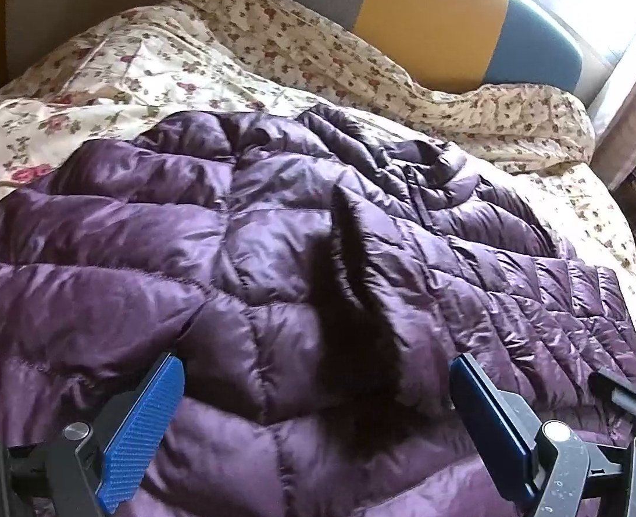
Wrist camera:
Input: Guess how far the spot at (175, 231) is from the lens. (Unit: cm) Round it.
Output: 15
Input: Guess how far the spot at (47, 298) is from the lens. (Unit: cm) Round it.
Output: 11
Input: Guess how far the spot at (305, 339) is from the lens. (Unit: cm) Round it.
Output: 16
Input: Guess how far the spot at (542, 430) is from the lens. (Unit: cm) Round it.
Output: 7
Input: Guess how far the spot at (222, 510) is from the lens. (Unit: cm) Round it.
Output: 10
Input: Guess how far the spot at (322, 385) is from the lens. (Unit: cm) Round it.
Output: 15
